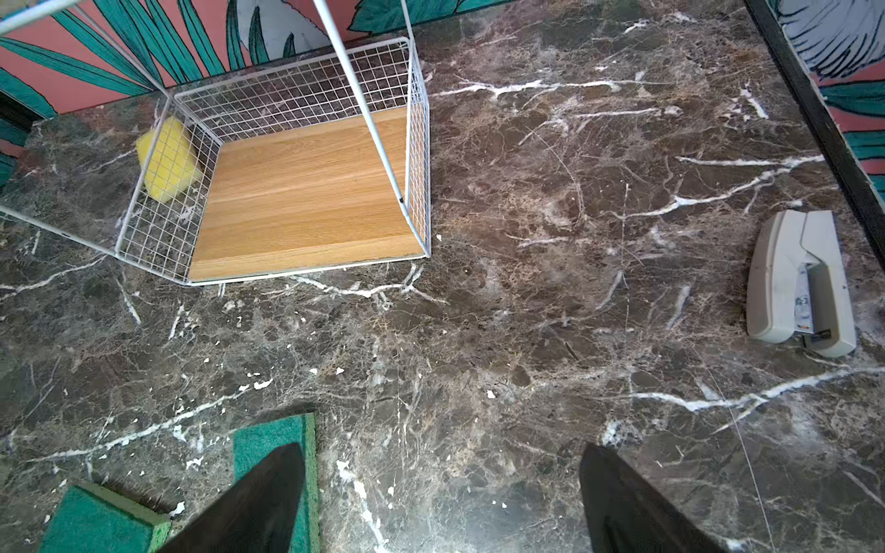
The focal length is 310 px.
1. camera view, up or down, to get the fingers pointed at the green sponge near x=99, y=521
Down.
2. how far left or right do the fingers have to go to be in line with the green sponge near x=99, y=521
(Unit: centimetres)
Left: 31.9 cm.
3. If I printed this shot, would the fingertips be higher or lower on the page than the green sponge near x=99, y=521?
Higher.
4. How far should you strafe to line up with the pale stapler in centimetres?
Right: 27.3 cm.
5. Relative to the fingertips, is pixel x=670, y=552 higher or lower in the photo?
Lower.
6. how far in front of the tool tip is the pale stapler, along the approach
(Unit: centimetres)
15.1 cm.
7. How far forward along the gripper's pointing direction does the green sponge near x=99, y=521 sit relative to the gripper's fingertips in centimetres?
10.2 cm.
